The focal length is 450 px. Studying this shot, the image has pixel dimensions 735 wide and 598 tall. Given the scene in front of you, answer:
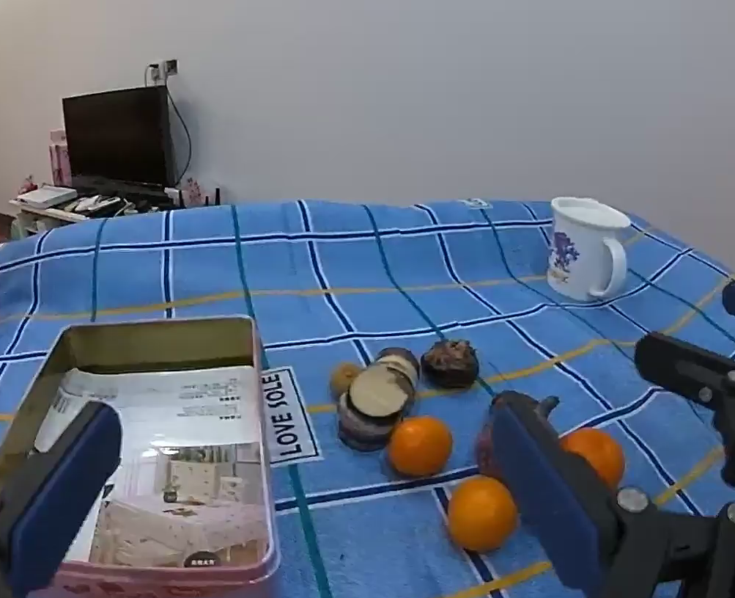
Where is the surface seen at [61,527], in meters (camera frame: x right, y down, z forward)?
(-0.059, 0.048, 0.066)

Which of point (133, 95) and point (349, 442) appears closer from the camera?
point (349, 442)

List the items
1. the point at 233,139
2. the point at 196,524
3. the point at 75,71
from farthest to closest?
the point at 75,71
the point at 233,139
the point at 196,524

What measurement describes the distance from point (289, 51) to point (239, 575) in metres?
1.63

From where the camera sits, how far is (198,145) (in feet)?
5.63

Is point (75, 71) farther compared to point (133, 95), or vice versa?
point (75, 71)

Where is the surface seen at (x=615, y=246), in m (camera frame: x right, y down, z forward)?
(0.268, -0.051, 0.425)

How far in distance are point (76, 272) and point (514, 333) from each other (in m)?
0.44

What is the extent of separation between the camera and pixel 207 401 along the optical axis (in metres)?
0.29

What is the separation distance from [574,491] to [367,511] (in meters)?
0.18

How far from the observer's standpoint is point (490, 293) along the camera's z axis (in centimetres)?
47.5

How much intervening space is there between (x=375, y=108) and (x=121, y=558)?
146.4cm

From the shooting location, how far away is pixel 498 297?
467mm

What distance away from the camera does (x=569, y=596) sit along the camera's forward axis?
0.18 metres

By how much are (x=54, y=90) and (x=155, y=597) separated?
9.144ft

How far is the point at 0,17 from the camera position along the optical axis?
1851 mm

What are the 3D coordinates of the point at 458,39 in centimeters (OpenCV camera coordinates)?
(30.9, -79.6, 121.6)

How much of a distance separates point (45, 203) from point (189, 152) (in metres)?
0.82

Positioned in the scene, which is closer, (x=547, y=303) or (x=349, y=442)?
(x=349, y=442)

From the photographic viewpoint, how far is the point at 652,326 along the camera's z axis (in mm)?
427

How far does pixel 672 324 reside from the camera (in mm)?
418

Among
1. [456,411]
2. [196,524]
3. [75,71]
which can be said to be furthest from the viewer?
[75,71]

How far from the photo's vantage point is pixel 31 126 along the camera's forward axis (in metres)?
2.11
